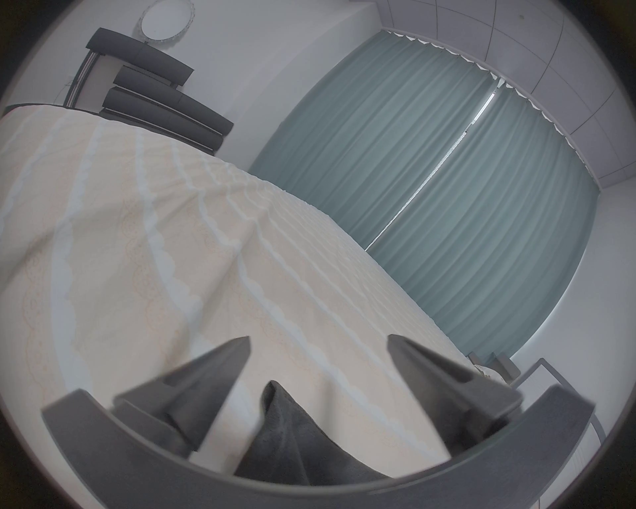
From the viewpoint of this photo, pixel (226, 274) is 14.0 centimeters away.
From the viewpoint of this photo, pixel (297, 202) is 71.7 centimeters away.
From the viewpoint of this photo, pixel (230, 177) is 34.9 centimeters away.
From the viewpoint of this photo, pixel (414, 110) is 112.2 centimeters away.
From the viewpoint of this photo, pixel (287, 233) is 33.3 centimeters away.
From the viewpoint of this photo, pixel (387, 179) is 127.3 centimeters away.
